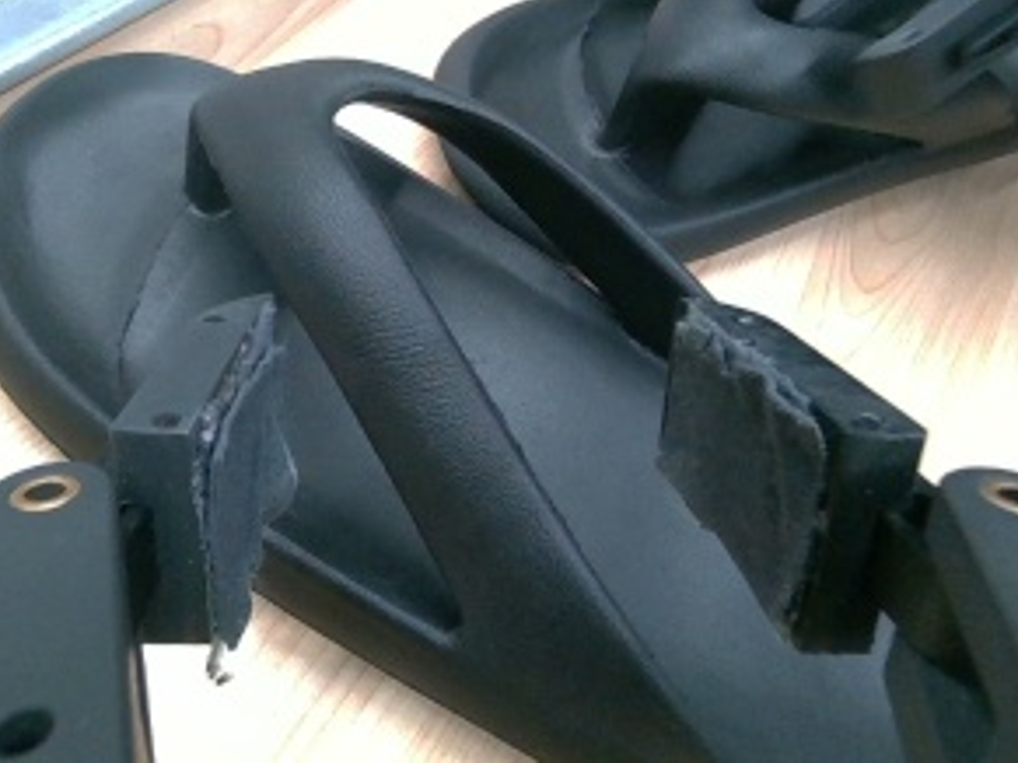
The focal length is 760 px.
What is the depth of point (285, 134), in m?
0.155
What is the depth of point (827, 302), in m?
0.248
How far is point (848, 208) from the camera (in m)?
0.275
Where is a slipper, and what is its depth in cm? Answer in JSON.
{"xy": [488, 547], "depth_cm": 13.6}
